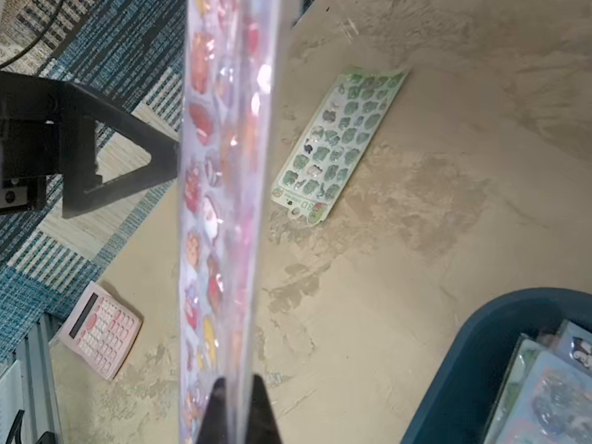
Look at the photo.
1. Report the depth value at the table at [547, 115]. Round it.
14 inches.
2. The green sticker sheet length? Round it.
8 inches.
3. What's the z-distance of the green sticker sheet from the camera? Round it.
19 inches.
